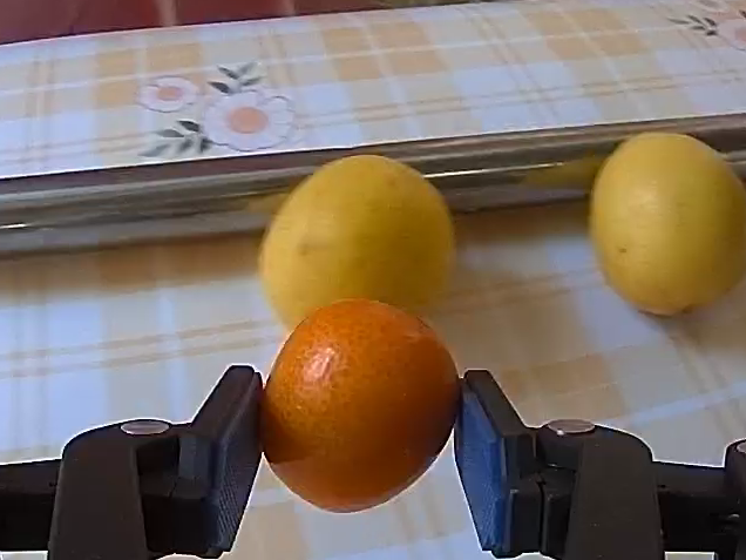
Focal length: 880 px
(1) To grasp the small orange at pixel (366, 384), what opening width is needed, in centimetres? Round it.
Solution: 3 cm.
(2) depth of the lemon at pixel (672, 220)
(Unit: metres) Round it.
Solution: 0.26 m.
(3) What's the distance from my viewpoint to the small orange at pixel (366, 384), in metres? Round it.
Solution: 0.14 m.
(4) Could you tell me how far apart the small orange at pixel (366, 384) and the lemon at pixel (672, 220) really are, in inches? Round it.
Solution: 6 in.
